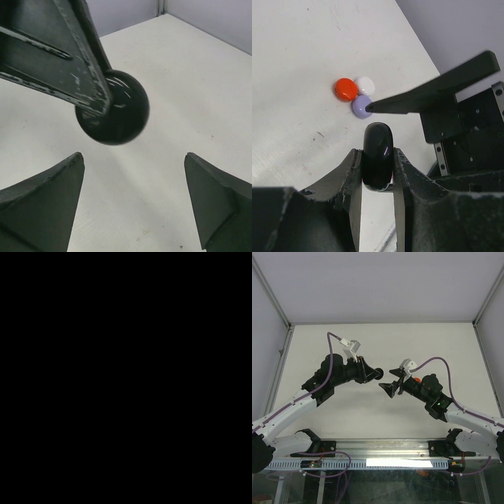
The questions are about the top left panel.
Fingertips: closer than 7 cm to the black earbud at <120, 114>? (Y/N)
Y.
